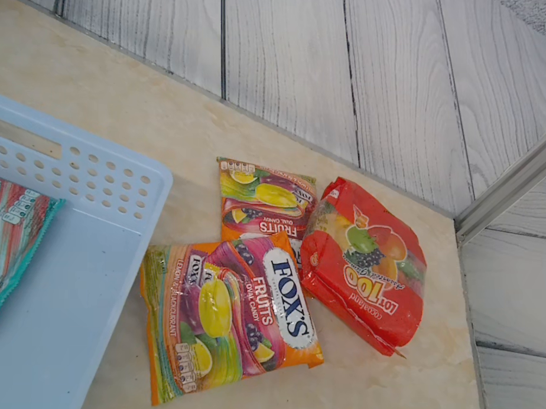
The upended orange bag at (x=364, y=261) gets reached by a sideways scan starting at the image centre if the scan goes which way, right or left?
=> right
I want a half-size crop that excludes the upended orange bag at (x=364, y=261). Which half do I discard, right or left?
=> right
